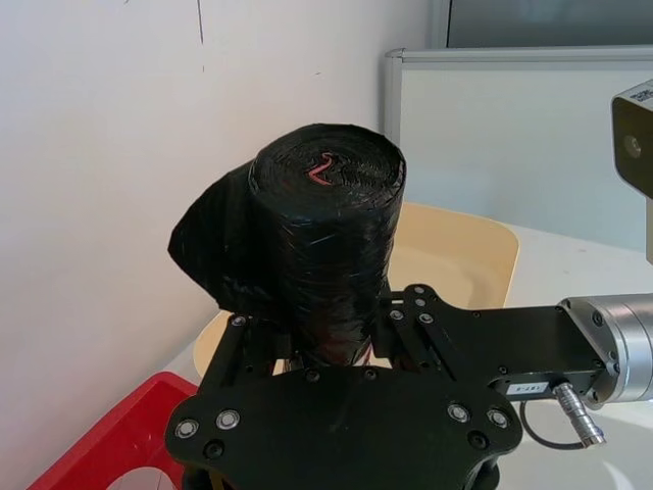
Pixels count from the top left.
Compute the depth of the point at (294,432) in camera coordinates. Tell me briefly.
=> 3.8 in.
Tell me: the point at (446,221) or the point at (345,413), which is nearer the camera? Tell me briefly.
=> Should be the point at (345,413).
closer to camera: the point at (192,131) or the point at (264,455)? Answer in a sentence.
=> It looks like the point at (264,455) is nearer.
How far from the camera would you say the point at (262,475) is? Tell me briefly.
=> 3.4 in from the camera.
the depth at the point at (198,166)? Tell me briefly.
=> Estimated at 17.4 in.
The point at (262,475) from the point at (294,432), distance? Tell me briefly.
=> Best guess: 0.5 in.
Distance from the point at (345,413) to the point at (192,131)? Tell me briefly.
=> 15.5 in or so.
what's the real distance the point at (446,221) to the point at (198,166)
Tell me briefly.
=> About 12.9 in, straight-line.
